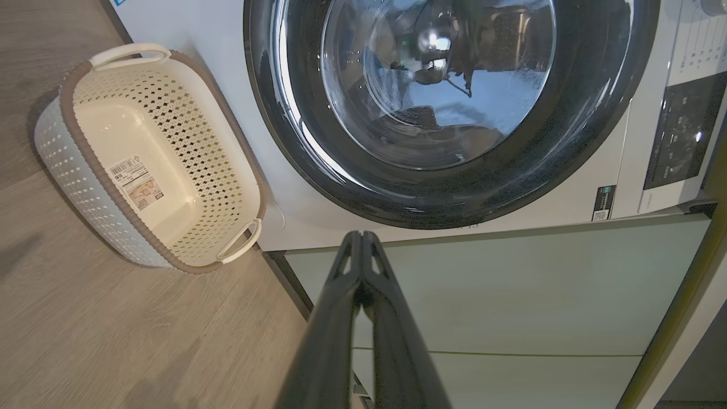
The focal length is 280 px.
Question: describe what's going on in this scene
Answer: a camera on a gripper is looking at a white front-loading laundry machine with a dark round door, and the view is tilted sideways. an empty cream basket with a brown rim sits on the wood-look floor, and there are pale panels beside the machine. the gripper's dark jaws poke in from the bottom edge.

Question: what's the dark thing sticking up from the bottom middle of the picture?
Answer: that's the gripper's own fingers, coming together at a point.

Question: From this vantage point, how far off is the point at pixel (448,102)? (Unit: m) No need to be exact. Format: JSON
Answer: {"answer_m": 0.39}

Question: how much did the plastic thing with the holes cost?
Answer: the photo doesn't show what it cost, so i can't tell.

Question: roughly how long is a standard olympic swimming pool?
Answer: 50 meters

Question: I'd like to know which is nearer the camera: the spot at (176,329) or the spot at (61,183). Format: JSON
Answer: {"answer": "spot at (61,183)"}

